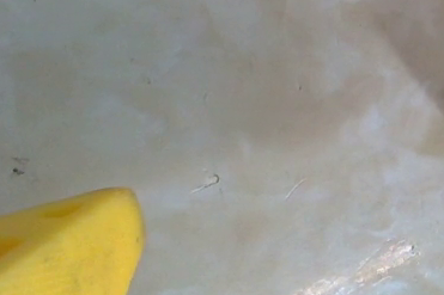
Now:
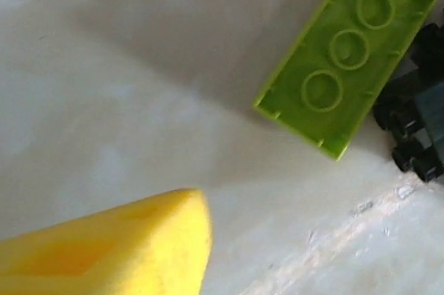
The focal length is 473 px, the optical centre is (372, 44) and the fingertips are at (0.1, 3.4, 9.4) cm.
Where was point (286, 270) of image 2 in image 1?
out of view
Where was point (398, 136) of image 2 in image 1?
out of view
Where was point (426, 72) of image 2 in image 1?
out of view
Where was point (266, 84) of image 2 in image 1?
out of view
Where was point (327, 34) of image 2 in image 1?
out of view
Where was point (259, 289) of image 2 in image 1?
[428, 236]
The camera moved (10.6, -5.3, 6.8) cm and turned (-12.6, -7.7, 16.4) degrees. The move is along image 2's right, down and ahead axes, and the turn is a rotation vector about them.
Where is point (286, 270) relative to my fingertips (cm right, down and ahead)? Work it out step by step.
Same point in image 1: out of view, so can't triangulate
Depth by eye ≈ 15.1 cm
Right of the camera = (x − centre x) × depth / focal length = (286 − 372) × 15.1 / 473 = -2.7 cm
Down from the camera = (y − centre y) × depth / focal length = (270 − 44) × 15.1 / 473 = 7.2 cm
Offset = (right, down, depth) − fingertips = (-2.7, 7.2, 15.1) − (0.1, 3.4, 9.4) = (-2.8, 3.8, 5.7) cm
Is that point where the fingertips would close? no
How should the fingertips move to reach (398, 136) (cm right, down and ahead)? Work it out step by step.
Same point in image 1: out of view, so can't triangulate
Depth by eye ≈ 15.3 cm
Right of the camera = (x − centre x) × depth / focal length = (398 − 372) × 15.3 / 473 = 0.8 cm
Down from the camera = (y − centre y) × depth / focal length = (136 − 44) × 15.3 / 473 = 3.0 cm
Offset = (right, down, depth) − fingertips = (0.8, 3.0, 15.3) − (0.1, 3.4, 9.4) = (0.7, -0.4, 5.9) cm
Is that point where the fingertips would close? no
